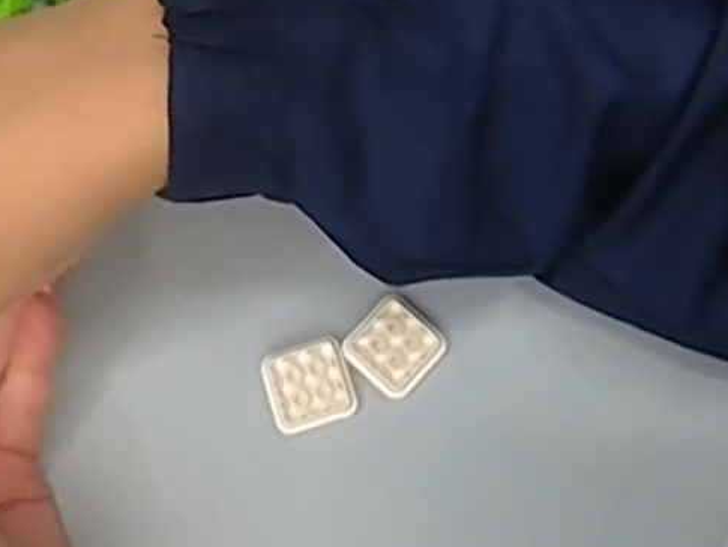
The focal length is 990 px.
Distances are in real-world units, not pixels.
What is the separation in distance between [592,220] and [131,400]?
0.164 m

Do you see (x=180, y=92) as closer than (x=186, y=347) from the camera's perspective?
Yes

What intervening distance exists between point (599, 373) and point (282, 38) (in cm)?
17.2

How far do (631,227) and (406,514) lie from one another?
0.391 feet

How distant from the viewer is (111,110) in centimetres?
21.9

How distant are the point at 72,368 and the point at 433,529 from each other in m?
0.132

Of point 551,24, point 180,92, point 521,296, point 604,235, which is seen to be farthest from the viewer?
point 521,296

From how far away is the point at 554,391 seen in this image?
1.099ft

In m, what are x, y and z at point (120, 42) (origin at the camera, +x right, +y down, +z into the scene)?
(-0.054, -0.051, 0.220)

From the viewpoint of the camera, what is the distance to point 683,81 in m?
0.260

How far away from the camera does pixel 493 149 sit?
0.250m

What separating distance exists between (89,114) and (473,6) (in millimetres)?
95

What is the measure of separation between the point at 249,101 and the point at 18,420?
146mm

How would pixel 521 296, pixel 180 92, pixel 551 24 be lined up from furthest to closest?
1. pixel 521 296
2. pixel 551 24
3. pixel 180 92

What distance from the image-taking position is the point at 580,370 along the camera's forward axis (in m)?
0.335

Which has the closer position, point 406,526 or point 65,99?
point 65,99

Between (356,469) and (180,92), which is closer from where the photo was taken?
(180,92)

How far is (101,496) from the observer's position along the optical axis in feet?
1.081

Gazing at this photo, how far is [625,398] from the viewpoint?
0.333 metres

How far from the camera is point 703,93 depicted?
26.4 centimetres

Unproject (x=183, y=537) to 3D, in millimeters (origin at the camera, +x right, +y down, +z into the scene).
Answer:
(-59, 86, 325)

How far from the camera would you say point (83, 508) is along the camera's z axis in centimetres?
32.8

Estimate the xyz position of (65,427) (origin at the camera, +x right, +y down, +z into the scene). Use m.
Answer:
(-0.100, 0.051, 0.333)
